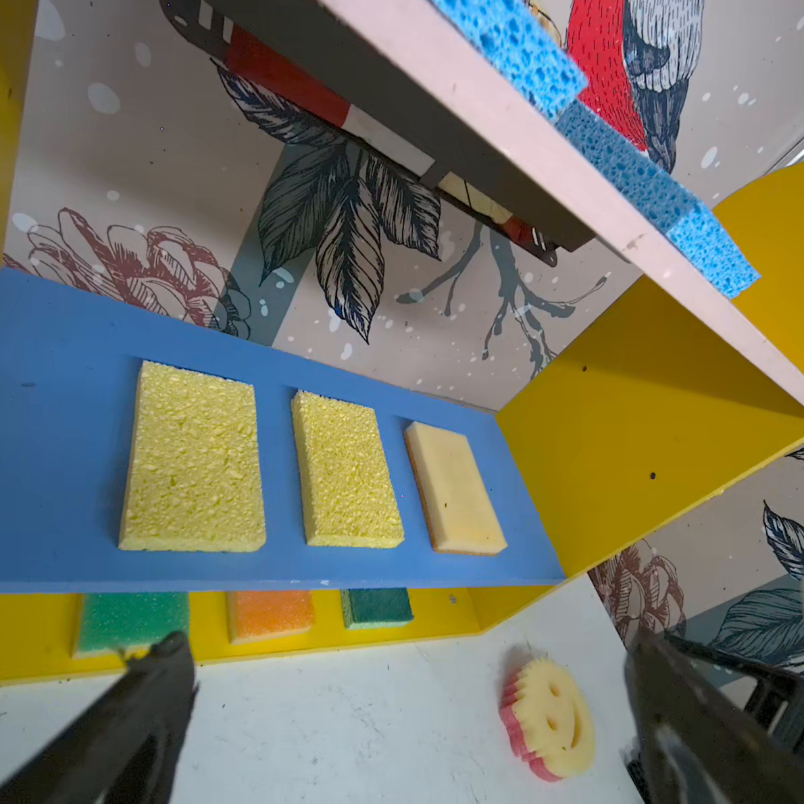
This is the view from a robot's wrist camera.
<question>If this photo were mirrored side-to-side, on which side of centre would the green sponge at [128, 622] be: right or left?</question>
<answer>right</answer>
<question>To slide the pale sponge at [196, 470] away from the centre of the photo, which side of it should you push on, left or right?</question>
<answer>right</answer>
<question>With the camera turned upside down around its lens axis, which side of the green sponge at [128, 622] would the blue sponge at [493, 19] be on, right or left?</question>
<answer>left</answer>
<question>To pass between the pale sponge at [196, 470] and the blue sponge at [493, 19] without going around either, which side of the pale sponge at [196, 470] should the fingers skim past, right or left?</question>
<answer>right</answer>
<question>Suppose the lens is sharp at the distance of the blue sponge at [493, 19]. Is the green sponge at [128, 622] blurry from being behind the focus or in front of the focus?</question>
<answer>behind the focus</answer>
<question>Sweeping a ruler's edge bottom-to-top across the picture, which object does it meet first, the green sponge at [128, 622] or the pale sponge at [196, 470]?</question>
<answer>the green sponge</answer>
